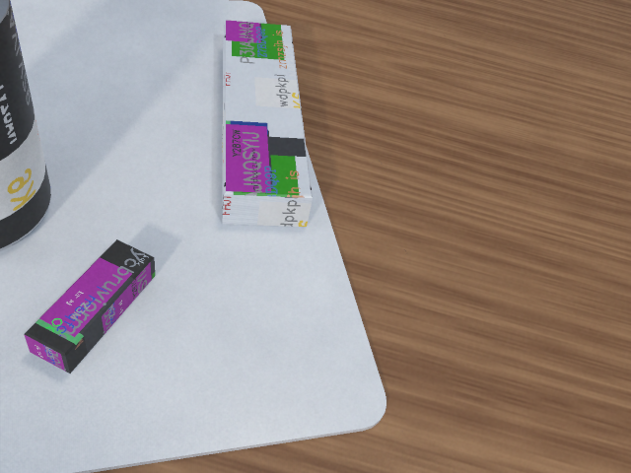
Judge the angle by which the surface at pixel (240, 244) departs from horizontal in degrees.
Approx. 0 deg.
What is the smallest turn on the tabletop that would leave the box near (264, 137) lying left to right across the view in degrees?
Approx. 85 deg.
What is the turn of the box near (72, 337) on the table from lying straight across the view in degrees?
Approx. 65 deg.
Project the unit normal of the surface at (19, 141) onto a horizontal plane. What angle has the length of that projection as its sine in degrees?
Approx. 90 deg.
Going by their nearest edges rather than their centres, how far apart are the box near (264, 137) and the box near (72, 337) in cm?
Approx. 4.6 cm.
